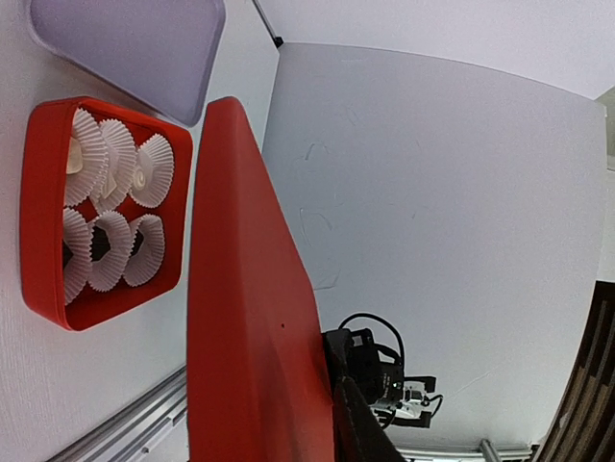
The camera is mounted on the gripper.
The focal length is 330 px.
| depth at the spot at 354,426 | 0.066 metres. |
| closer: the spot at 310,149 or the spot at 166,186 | The spot at 166,186. |
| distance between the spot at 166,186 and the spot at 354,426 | 0.355 metres. |
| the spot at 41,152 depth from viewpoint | 0.186 metres. |
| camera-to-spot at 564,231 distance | 0.666 metres. |
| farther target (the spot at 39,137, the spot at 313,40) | The spot at 313,40. |
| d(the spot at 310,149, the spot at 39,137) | 0.658 metres. |
